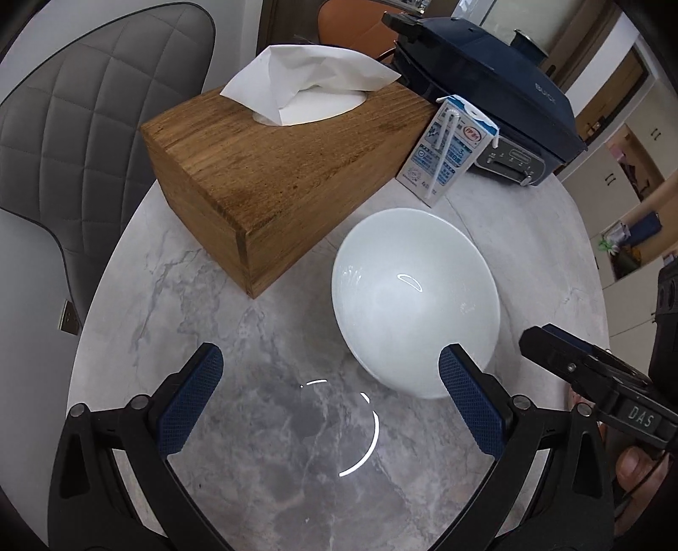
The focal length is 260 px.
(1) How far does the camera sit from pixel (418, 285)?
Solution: 18.9 centimetres.
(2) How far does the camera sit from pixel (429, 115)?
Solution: 18.8 centimetres.
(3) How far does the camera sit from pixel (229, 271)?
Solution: 17.1 centimetres.
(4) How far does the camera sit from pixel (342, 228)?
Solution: 22.5 centimetres.
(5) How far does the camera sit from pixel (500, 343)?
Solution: 21.7 centimetres.
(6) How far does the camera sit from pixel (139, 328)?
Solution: 15.3 centimetres.
